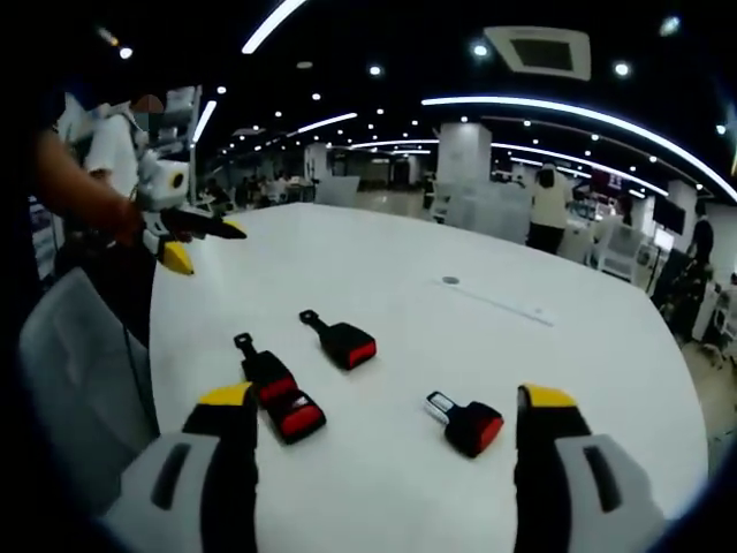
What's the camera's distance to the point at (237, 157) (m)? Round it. 4.88 meters
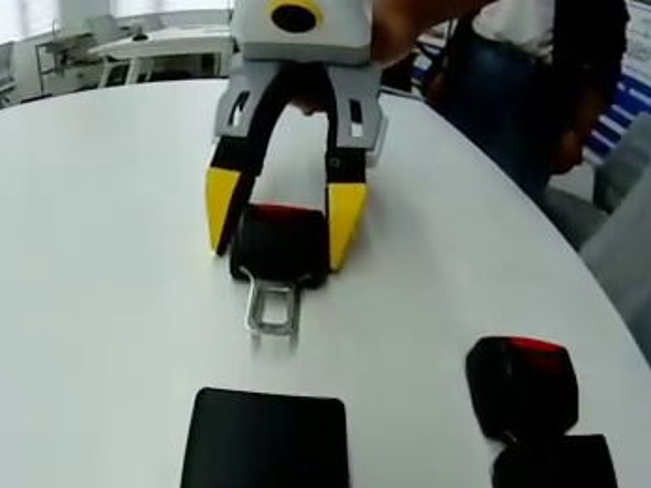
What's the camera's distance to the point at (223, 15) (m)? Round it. 3.30 meters
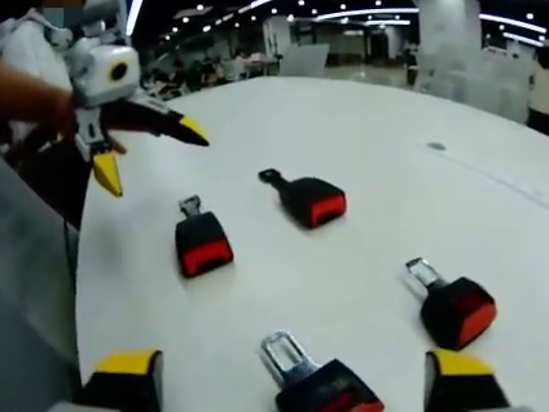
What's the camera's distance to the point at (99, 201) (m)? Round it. 0.43 meters
